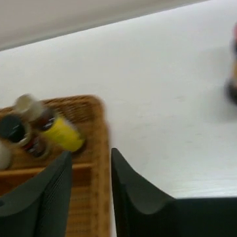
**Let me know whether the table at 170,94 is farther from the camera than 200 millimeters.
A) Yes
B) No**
A

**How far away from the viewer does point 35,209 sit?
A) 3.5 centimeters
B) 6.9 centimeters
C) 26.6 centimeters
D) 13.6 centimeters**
B

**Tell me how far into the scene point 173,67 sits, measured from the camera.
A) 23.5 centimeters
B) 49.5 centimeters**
B

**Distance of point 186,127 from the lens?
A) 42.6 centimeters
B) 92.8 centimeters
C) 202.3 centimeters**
A

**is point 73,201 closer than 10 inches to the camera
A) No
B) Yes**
A

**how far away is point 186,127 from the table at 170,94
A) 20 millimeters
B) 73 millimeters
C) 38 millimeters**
B

